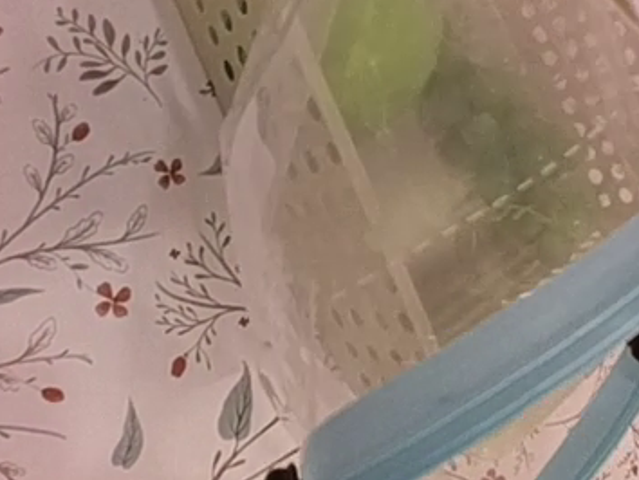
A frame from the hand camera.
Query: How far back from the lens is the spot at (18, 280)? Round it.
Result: 20 cm
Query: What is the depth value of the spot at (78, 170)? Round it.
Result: 22 cm
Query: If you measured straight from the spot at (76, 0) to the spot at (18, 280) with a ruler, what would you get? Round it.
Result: 11 cm
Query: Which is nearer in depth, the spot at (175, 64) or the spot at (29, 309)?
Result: the spot at (29, 309)
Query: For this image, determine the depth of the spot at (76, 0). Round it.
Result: 22 cm
